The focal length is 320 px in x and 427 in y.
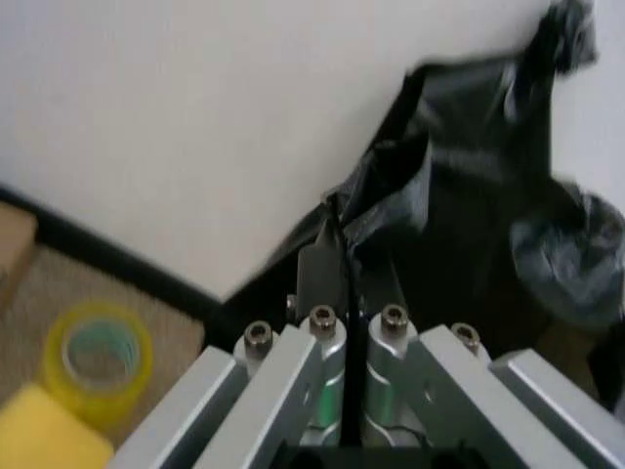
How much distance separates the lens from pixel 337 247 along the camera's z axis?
4.46 inches

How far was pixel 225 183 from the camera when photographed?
0.462 m

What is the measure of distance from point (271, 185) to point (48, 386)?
31.8 cm

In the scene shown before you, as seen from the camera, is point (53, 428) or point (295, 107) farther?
point (295, 107)

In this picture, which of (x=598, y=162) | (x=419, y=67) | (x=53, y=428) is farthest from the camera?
(x=598, y=162)

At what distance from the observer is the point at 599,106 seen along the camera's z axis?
0.494 metres

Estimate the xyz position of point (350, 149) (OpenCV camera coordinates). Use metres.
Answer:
(0.058, -0.096, 0.468)

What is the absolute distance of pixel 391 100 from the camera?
44.7 centimetres

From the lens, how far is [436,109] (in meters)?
0.407

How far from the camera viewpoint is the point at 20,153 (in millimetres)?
406

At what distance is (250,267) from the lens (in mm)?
524

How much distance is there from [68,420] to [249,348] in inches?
14.76

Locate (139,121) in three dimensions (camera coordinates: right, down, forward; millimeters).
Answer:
(-224, -113, 411)

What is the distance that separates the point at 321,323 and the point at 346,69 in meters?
0.382

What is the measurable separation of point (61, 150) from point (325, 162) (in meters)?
0.354

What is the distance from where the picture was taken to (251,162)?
0.455 metres

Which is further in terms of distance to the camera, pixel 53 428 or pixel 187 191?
pixel 187 191

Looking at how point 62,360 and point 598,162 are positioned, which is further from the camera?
point 598,162

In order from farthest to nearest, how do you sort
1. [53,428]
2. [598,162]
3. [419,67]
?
[598,162] > [419,67] > [53,428]

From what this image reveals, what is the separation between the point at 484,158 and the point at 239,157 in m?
0.350

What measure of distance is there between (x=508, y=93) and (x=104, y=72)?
52.0 centimetres

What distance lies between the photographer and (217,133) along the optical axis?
1.416 feet

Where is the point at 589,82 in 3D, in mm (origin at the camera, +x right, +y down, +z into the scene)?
(420, -175, 476)
